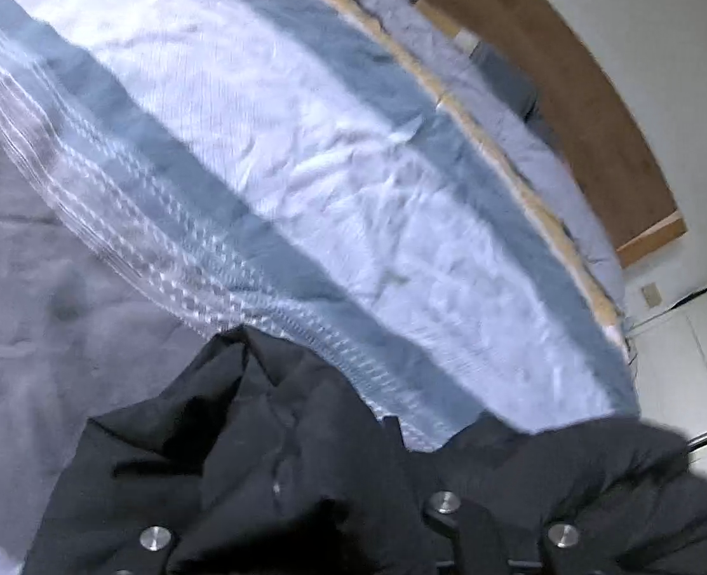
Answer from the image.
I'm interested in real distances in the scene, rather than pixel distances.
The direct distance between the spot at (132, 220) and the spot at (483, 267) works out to 40.7 cm.
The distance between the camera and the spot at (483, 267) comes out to 47.7 cm.
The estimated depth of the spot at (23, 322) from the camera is 12.4 cm.
